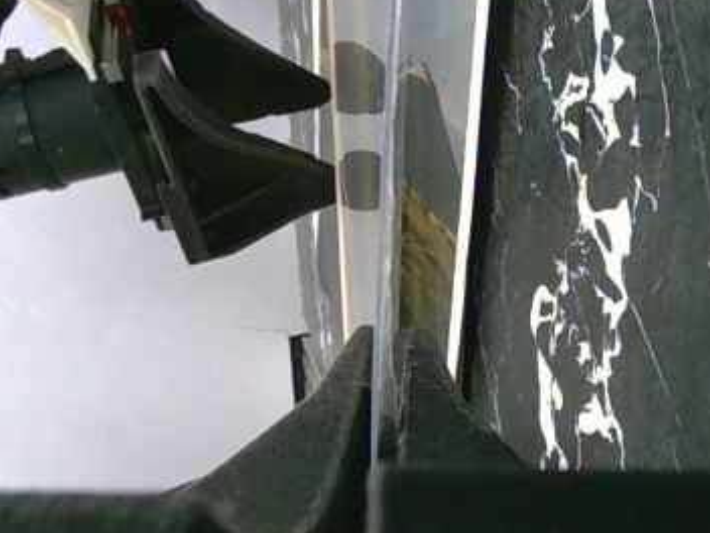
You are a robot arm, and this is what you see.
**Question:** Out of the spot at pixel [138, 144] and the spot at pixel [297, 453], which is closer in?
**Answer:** spot at pixel [297, 453]

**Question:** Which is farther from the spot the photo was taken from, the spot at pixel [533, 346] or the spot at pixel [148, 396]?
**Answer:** spot at pixel [148, 396]

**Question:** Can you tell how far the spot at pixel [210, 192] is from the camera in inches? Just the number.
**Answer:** 15.5

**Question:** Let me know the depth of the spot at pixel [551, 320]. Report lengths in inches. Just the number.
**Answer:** 9.6

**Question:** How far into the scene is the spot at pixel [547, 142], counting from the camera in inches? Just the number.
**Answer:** 9.1

